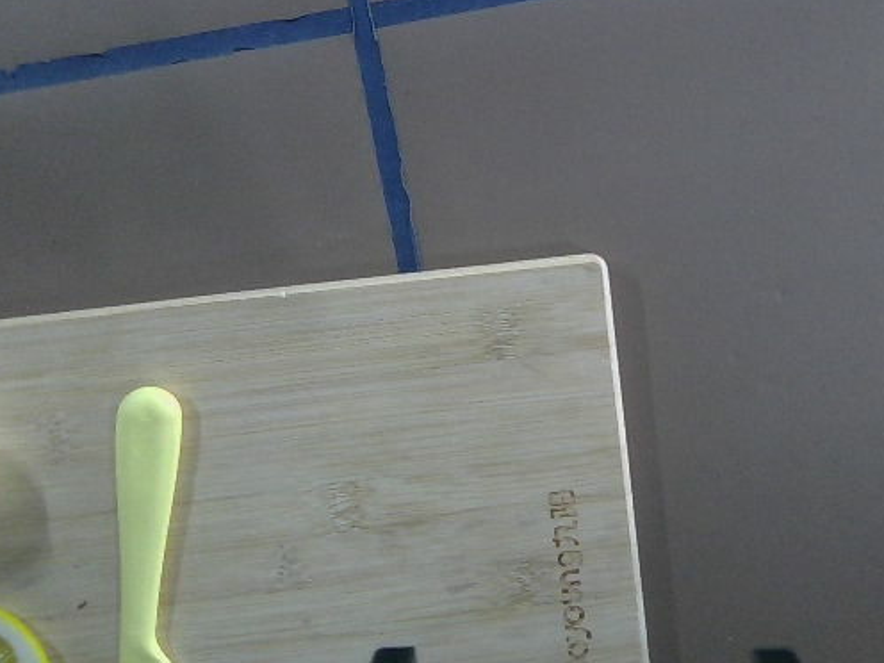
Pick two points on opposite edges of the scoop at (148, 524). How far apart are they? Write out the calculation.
Physical size ≈ 1.8 cm
Edge pixels: (118, 524), (168, 524)
Size in pixels = 168 - 118 = 50 px
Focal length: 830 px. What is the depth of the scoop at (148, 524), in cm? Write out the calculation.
Distance = focal length · physical size / size in pixels = 830 · 1.8 / 50 = 29.9 cm
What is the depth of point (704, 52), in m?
0.326
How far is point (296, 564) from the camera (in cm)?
30.9
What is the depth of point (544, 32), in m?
0.324
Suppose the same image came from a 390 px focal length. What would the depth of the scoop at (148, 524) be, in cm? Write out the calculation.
Distance = focal length · physical size / size in pixels = 390 · 1.8 / 50 = 14.0 cm
